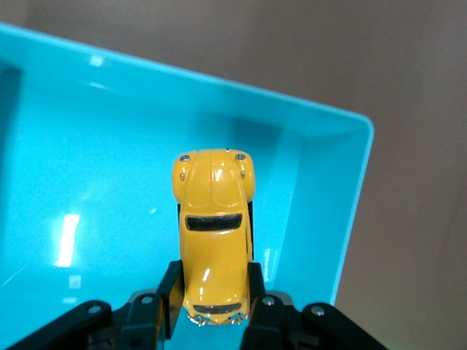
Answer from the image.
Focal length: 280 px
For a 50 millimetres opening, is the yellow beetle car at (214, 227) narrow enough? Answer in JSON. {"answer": true}
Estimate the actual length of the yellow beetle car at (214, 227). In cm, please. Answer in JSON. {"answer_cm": 9.5}
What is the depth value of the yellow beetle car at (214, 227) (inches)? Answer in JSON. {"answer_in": 5.7}
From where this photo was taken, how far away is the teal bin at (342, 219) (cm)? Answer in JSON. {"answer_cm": 24.4}
